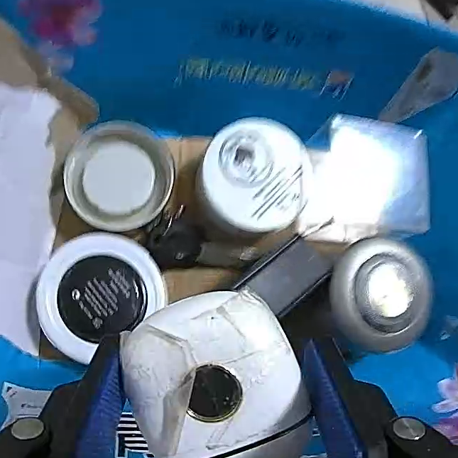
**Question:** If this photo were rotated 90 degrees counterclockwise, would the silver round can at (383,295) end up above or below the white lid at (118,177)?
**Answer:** Above

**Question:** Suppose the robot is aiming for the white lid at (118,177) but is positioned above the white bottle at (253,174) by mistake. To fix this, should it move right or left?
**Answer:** Left

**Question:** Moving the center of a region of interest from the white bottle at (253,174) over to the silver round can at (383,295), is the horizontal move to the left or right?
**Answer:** Right

